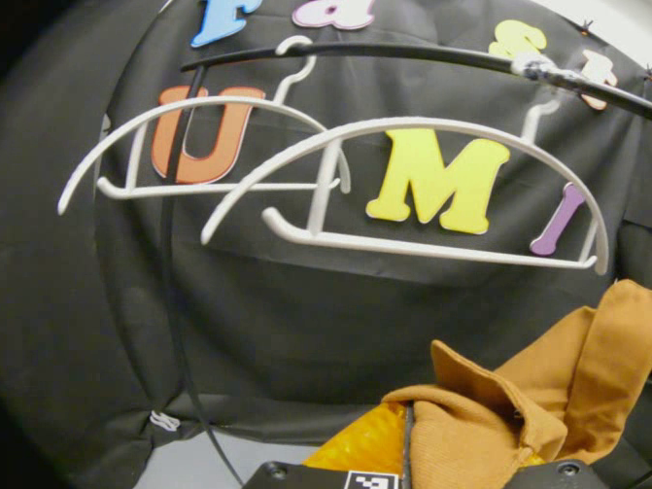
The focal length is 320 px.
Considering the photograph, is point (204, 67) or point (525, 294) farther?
point (525, 294)

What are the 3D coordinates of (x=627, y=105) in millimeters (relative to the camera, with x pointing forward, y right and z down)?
(122, 202, -125)

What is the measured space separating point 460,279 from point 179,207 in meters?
0.75

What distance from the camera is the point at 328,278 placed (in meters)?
0.74

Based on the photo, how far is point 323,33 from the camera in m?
0.64

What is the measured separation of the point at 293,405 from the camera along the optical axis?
2.795ft

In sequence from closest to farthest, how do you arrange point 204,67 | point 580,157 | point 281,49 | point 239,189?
point 239,189
point 281,49
point 204,67
point 580,157

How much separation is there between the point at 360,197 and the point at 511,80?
0.56m

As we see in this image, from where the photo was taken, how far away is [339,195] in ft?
2.41

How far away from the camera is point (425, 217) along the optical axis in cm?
73.0

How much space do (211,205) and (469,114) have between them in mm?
690

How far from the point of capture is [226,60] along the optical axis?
30.0 cm

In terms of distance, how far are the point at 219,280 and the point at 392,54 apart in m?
0.69

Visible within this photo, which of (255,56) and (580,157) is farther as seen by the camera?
(580,157)

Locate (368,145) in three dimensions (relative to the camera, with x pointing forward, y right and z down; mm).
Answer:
(700, 89, -266)

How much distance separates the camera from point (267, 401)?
85.3 centimetres

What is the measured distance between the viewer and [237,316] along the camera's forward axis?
0.78m
